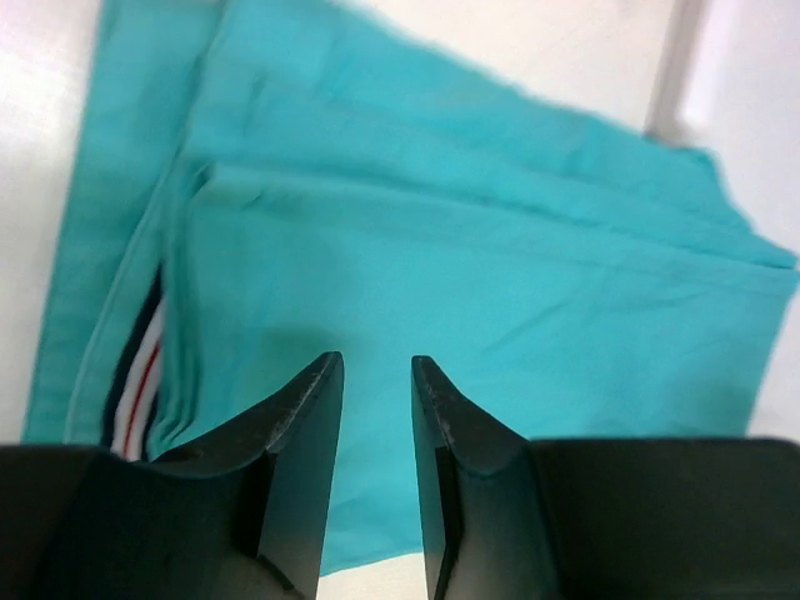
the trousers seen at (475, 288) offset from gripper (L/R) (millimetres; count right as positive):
45
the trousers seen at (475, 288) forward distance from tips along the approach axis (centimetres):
7.9
